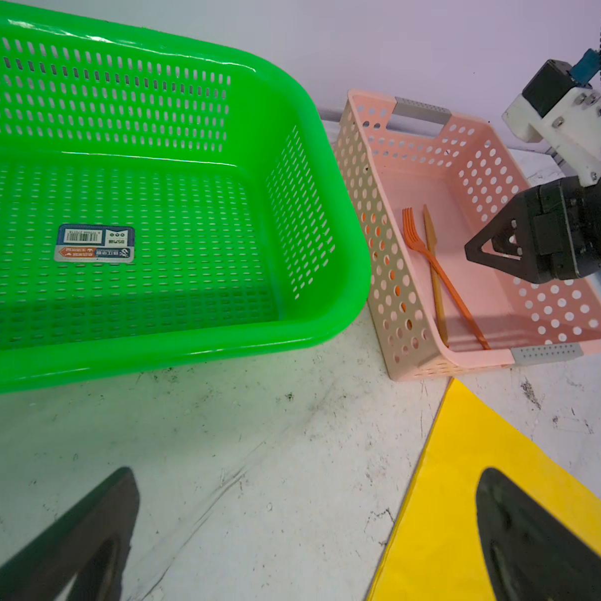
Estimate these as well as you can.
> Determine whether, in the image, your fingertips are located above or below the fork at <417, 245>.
below
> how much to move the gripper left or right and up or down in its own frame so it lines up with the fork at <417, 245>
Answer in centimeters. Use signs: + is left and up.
[-13.0, -4.0]
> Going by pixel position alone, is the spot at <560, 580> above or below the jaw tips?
below
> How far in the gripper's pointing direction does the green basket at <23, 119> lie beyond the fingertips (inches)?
9.8
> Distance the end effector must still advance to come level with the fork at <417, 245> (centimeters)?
31.6
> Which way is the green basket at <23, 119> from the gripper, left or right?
left
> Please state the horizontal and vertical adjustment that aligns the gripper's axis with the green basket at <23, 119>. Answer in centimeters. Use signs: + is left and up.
[23.0, 8.4]
